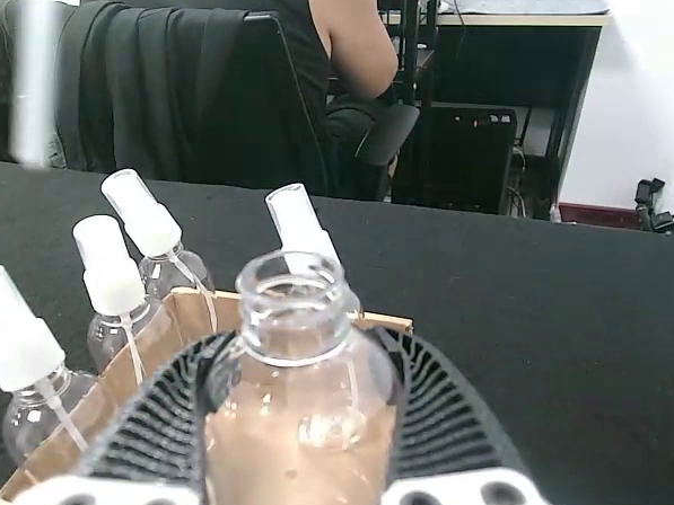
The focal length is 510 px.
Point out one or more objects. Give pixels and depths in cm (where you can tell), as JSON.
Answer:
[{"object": "box", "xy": [181, 310], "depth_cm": 27.1}, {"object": "open bottle", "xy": [294, 308]}]

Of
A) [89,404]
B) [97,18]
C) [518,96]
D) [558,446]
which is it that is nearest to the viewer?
[89,404]

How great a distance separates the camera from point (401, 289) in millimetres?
360

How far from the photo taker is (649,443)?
26.3 centimetres

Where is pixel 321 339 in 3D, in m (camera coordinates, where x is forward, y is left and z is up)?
(0.103, 0.003, -0.018)

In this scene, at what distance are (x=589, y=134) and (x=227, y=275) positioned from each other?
1558 millimetres

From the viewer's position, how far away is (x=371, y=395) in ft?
0.35

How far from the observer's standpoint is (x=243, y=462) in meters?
0.10

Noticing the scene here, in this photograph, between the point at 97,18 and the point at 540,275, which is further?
the point at 97,18

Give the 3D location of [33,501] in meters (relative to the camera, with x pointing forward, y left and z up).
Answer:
(0.073, 0.044, -0.036)

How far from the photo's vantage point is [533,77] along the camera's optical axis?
149.4 cm

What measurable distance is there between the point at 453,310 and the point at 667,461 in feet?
0.45

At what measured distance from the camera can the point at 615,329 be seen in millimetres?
322

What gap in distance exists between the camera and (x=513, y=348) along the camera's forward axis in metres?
0.31

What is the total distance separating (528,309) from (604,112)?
148.9cm

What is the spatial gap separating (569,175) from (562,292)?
150.5 cm

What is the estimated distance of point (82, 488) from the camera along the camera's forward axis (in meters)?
0.08

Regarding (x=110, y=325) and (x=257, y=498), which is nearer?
(x=257, y=498)
